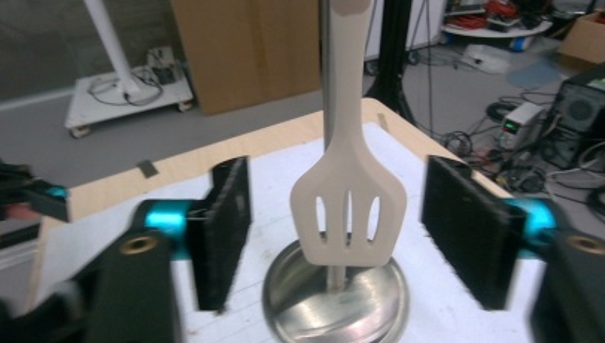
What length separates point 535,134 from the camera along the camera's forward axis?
4.829ft

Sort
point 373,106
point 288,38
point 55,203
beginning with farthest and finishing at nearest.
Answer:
point 288,38, point 373,106, point 55,203

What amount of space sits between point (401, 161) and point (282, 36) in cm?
151.8

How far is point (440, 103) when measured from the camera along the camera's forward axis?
189.6 cm

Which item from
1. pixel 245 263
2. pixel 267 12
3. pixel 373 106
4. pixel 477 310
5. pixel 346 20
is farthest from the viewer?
pixel 267 12

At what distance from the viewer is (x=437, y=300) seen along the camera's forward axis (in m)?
0.32

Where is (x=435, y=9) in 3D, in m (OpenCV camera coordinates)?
(0.914, -1.109, 2.191)

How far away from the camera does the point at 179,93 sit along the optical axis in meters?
1.95

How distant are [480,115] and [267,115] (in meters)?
1.19

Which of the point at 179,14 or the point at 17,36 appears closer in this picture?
the point at 179,14

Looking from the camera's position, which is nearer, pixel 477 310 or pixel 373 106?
pixel 477 310

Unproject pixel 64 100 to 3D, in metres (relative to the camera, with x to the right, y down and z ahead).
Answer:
(-1.602, -0.478, 2.167)

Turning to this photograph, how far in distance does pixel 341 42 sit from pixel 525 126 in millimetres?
1584

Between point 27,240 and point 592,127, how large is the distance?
2207 mm

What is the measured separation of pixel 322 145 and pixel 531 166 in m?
1.23

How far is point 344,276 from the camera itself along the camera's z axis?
312mm

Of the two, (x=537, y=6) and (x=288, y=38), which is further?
(x=537, y=6)

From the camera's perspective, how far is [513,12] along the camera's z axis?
2290 millimetres

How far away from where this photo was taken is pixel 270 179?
47.0 centimetres

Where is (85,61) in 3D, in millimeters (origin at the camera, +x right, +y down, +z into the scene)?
(-1467, -742, 2172)

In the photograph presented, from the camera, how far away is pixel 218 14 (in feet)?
5.28

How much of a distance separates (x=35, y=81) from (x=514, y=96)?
303.4 cm

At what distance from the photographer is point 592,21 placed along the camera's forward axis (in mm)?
1900
